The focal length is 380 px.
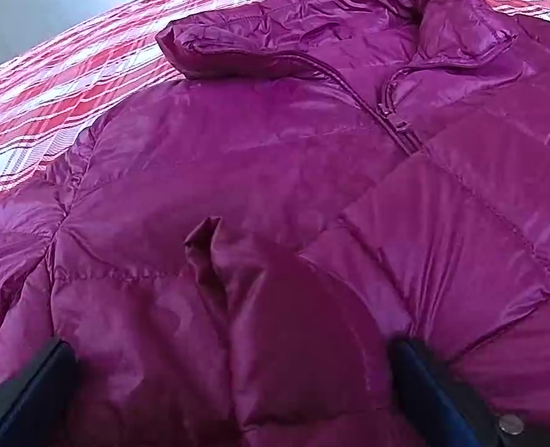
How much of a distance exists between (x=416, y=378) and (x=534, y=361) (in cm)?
3.3

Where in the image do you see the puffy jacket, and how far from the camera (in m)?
(290, 177), 0.139 m

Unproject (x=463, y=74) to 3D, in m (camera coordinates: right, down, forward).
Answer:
(0.109, -0.084, 0.186)

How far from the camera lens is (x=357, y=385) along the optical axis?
8.7 centimetres

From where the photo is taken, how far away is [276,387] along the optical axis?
8.3 cm

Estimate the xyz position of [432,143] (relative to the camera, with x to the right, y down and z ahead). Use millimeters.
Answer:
(64, -32, 143)

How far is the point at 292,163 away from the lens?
146mm

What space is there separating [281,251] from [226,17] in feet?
0.74

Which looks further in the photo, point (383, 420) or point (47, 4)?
point (47, 4)

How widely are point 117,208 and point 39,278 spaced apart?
0.139ft

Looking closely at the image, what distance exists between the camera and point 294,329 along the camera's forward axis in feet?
0.30

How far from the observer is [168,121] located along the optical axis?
7.80 inches

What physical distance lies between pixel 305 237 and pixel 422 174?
4.9 cm

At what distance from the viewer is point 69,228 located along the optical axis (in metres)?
0.14

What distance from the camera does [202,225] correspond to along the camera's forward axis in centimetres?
12.4

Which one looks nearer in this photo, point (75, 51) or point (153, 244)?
point (153, 244)

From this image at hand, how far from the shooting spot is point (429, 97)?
0.18 meters

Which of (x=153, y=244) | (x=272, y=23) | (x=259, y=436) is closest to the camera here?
(x=259, y=436)
